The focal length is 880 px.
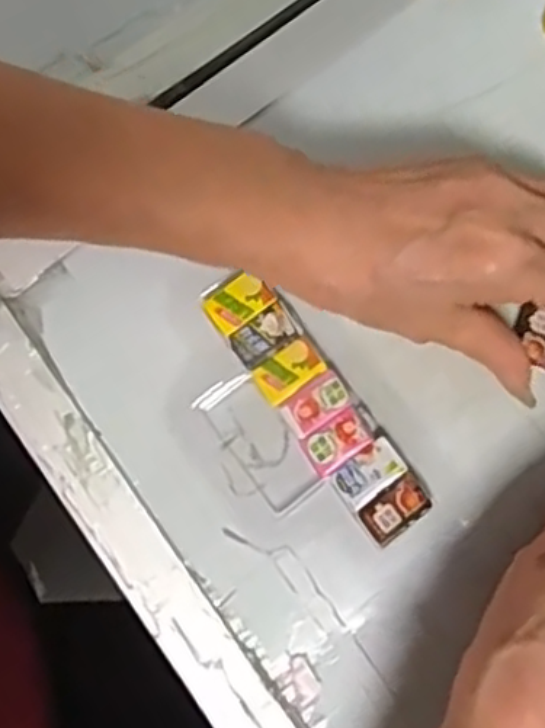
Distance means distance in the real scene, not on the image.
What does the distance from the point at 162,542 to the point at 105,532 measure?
22mm

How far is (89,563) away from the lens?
0.553m

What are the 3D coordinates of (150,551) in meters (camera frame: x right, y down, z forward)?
(-0.046, 0.070, 0.359)

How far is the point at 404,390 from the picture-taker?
1.173 ft

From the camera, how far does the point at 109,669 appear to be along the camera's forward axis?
56.8 centimetres

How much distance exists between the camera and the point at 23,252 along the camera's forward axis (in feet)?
1.214

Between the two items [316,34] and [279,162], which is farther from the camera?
[316,34]

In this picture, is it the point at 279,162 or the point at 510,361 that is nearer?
the point at 279,162

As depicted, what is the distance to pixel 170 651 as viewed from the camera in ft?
1.165

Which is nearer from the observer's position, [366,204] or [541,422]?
[366,204]

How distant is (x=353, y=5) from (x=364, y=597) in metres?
0.242

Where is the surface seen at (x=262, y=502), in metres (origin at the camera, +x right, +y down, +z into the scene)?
(-0.003, 0.052, 0.357)

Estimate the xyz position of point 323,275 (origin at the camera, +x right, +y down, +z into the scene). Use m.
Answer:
(0.017, -0.029, 0.291)

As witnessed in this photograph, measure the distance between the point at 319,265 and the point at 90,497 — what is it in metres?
0.139

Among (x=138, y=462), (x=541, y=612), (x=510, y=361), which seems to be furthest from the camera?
(x=138, y=462)

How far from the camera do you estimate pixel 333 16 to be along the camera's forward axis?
0.362m

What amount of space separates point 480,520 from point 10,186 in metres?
0.212

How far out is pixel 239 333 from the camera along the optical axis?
1.157 ft

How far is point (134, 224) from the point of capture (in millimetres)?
291

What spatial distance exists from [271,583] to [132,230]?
0.149 metres

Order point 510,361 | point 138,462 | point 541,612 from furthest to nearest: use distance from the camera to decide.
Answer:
point 138,462 → point 510,361 → point 541,612

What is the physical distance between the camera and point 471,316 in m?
0.312
